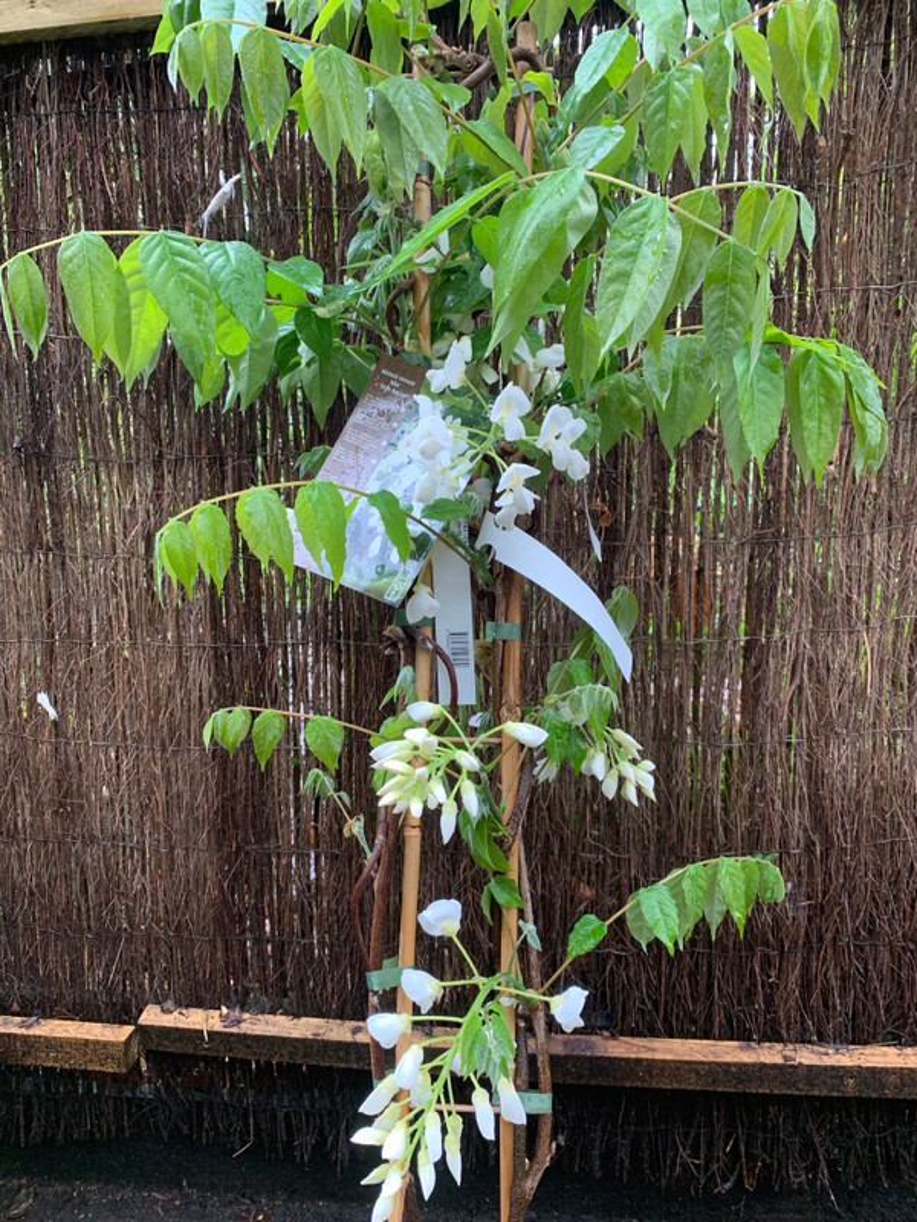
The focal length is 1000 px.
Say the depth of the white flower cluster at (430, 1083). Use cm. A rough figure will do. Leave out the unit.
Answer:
57
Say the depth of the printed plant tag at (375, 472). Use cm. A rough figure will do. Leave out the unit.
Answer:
62
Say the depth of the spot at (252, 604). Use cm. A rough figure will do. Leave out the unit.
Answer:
93
